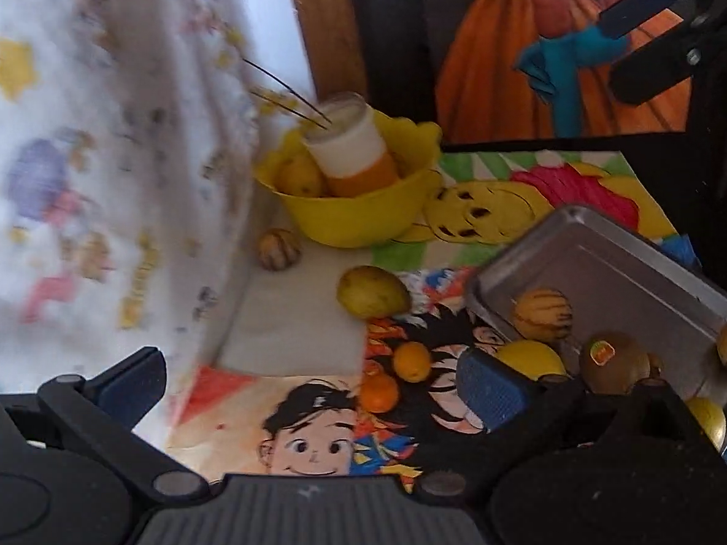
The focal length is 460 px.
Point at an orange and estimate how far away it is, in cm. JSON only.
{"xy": [411, 359], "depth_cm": 36.3}
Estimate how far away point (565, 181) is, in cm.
54.5
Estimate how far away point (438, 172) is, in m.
0.619
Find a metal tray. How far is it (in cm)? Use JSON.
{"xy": [619, 282], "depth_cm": 38.2}
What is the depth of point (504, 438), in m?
0.071
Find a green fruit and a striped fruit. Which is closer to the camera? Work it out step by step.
Green fruit: pixel (370, 293), depth ≈ 41.5 cm
Striped fruit: pixel (544, 312), depth ≈ 33.8 cm
Comparison: 33.8 < 41.5
Closer to the camera: striped fruit
